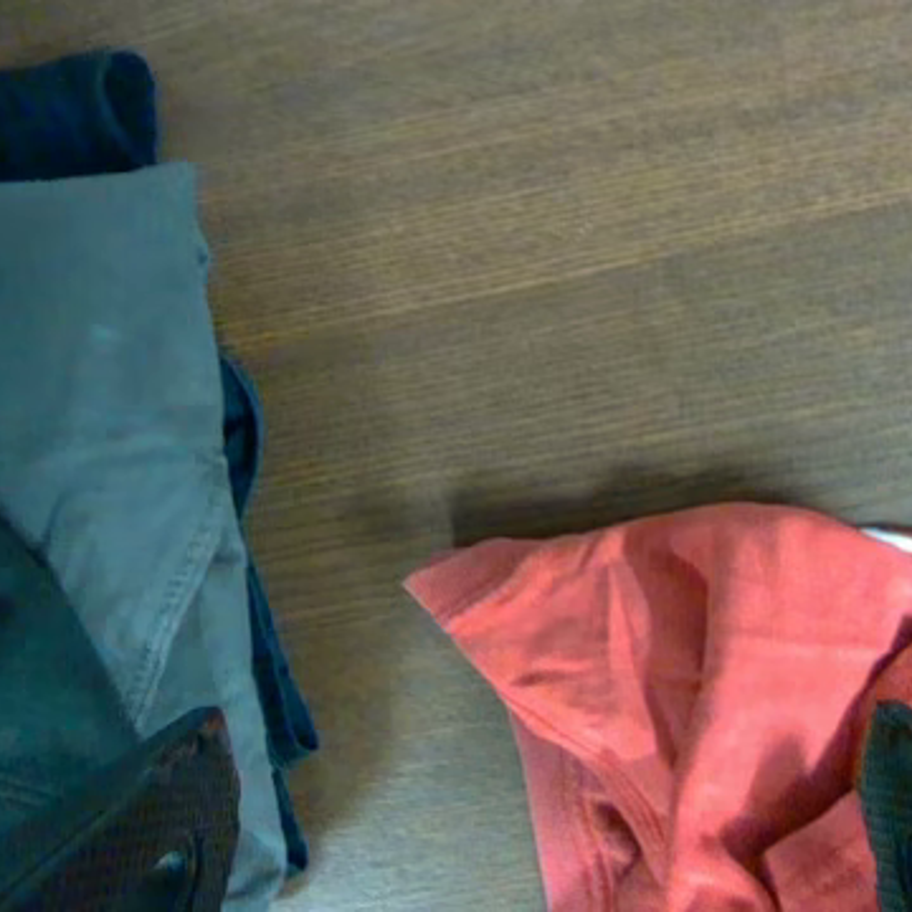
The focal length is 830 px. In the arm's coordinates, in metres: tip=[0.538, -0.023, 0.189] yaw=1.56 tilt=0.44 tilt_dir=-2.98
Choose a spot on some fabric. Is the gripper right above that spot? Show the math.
Fabric: pixel (695, 642)
Spot straight below the gripper: (593, 551)
Error right in the picture ≈ 0.032 m
Error up in the picture ≈ -0.026 m
Picture right, in the arm's axes = (cos(yaw), sin(yaw)) = (cos(1.56), sin(1.56)) = (0.011, 1.000)
Picture up, in the arm's axes = (-sin(yaw), cos(yaw)) = (-1.000, 0.011)
Move = error right × picture right + error up × picture up = 0.032 × (0.011, 1.000) + (-0.026) × (-1.000, 0.011) = (0.026, 0.032) m
New position = tip + move = (0.538, -0.023) + (0.026, 0.032) = (0.564, 0.009) m
Distance to move = √(0.026² + 0.032²) = 0.041 m
Lined up (within 0.02 m)? 0.041 ≥ 0.02, so no
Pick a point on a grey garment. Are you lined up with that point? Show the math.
Grey garment: pixel (59, 264)
Spot straight below the gripper: (593, 551)
Error right in the picture ≈ -0.146 m
Error up in the picture ≈ 0.081 m
Picture right, in the arm's axes = (cos(yaw), sin(yaw)) = (cos(1.56), sin(1.56)) = (0.011, 1.000)
Picture up, in the arm's axes = (-sin(yaw), cos(yaw)) = (-1.000, 0.011)
Move = error right × picture right + error up × picture up = -0.146 × (0.011, 1.000) + 0.081 × (-1.000, 0.011) = (-0.083, -0.145) m
New position = tip + move = (0.538, -0.023) + (-0.083, -0.145) = (0.455, -0.168) m
Distance to move = √((-0.083)² + (-0.145)²) = 0.167 m
Lined up (within 0.02 m)? 0.167 ≥ 0.02, so no
